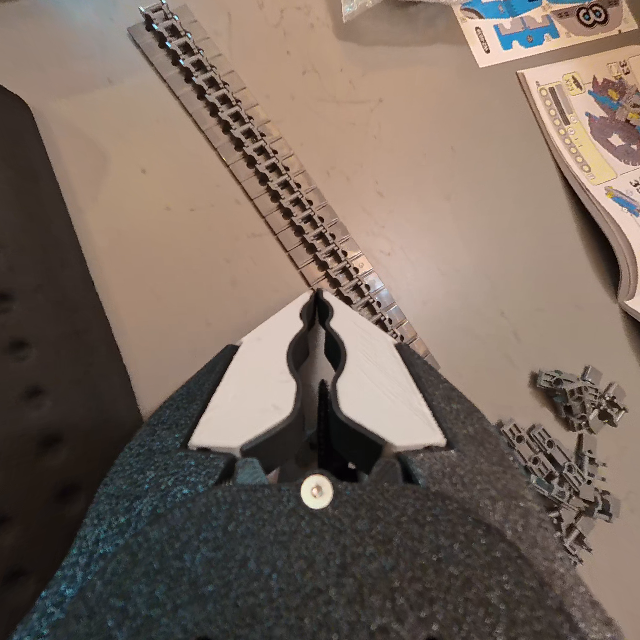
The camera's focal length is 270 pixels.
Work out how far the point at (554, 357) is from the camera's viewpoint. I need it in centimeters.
Roughly 18.0 centimeters from the viewpoint.

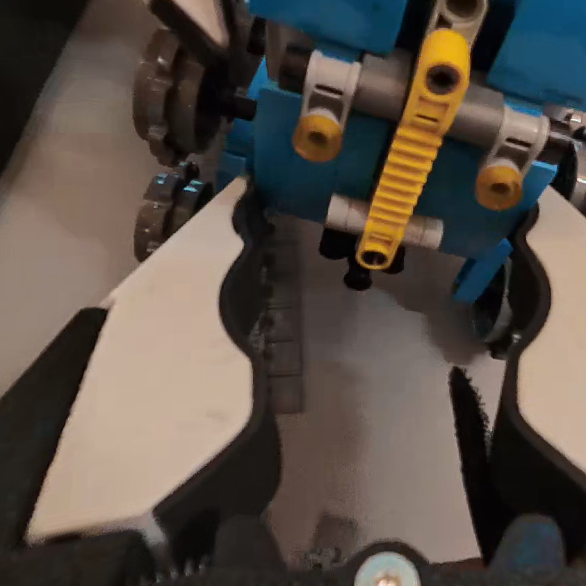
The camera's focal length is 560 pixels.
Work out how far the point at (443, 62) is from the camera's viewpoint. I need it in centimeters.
Roughly 7.6 centimeters from the viewpoint.

